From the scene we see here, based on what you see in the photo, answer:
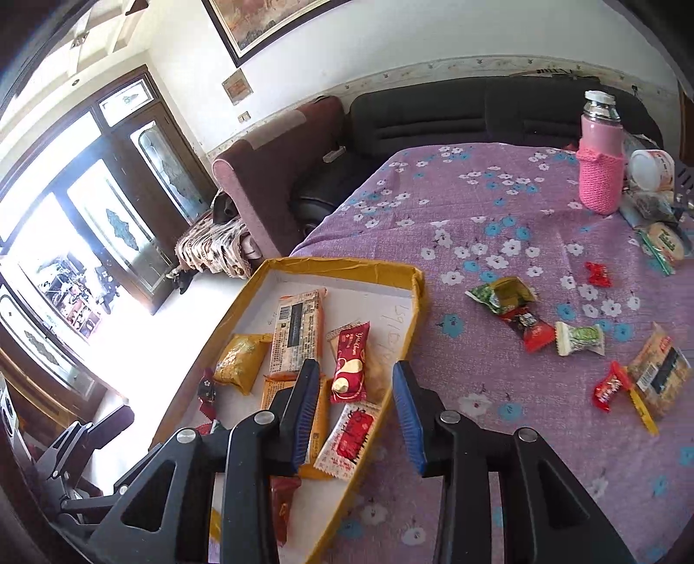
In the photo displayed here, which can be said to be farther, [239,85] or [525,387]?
[239,85]

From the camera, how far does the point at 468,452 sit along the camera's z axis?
0.062 m

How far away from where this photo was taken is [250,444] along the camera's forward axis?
6.3 centimetres

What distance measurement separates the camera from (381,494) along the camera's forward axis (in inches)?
6.81

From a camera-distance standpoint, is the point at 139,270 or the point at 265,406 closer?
the point at 265,406

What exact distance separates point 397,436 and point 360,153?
63.40 inches

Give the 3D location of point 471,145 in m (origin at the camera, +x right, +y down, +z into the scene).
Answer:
(0.277, -0.364, 0.513)

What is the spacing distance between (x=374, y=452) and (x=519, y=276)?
0.788 ft

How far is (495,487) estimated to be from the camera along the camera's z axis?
0.471 feet

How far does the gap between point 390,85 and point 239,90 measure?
1421 millimetres

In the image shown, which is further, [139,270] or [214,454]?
[139,270]

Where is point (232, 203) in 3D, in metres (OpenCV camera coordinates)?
(-0.984, -0.773, 1.906)

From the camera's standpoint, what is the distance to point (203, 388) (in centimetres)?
26.4

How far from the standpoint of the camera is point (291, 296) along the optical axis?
1.159 ft

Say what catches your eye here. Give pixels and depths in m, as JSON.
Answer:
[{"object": "purple tablecloth", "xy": [477, 208], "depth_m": 0.366}, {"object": "yellow-rimmed tray", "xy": [336, 263], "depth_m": 0.320}]

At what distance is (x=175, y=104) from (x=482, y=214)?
11.810 ft

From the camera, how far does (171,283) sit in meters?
2.542

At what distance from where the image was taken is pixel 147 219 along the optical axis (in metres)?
2.211
